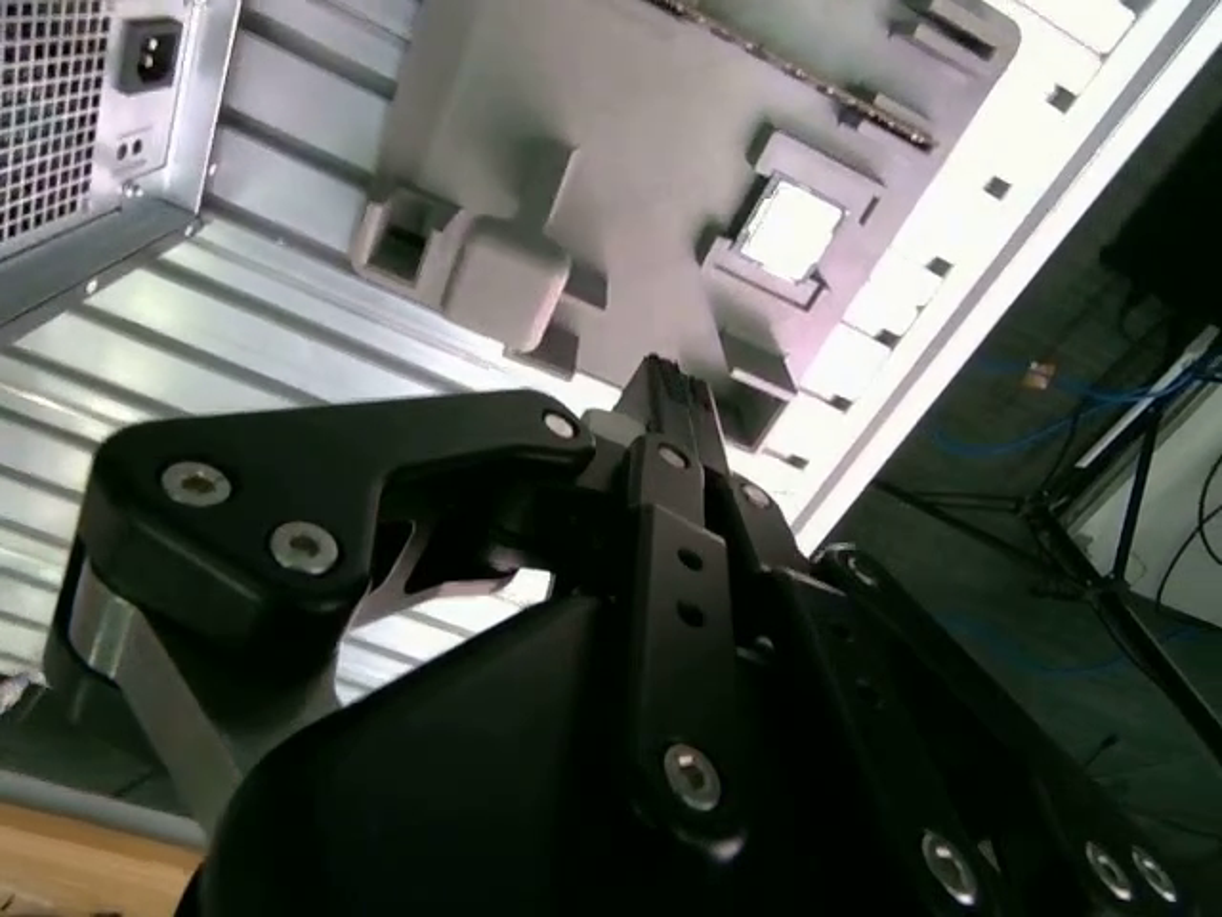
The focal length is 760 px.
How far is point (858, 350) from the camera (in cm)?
37.2
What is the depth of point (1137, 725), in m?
1.812
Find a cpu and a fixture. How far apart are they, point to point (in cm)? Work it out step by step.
Cpu: at (791, 226), depth ≈ 31.9 cm
Fixture: at (632, 113), depth ≈ 30.9 cm
Difference in the image plane ≈ 8.0 cm
Depth difference = 31.9 − 30.9 = 1.0 cm
Distance = √(difference in the image plane² + depth difference²) = √(8.0² + 1.0²) = 8.1 cm
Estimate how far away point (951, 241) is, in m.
0.342
